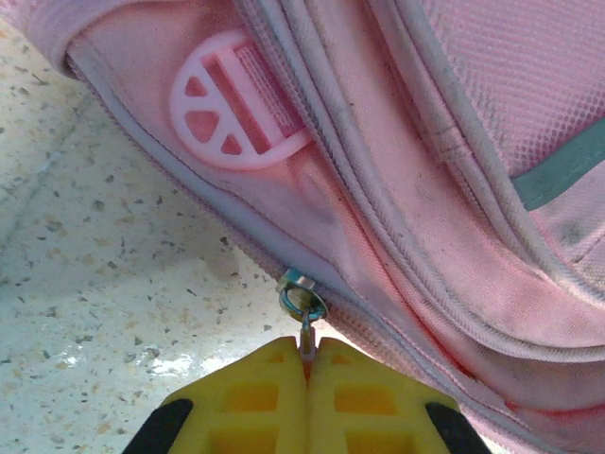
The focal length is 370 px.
Could a parallel gripper set to 3.5 cm close around the pink strap buckle @ <233, 115>?
yes

How much distance separates the camera from the bag @ <402, 151>?
8.3 cm

Next, the distance between the pink strap buckle @ <233, 115> and the bag @ <402, 151>.
3.8 cm

What distance is the pink strap buckle @ <233, 115> from the camera at?
7.7 cm

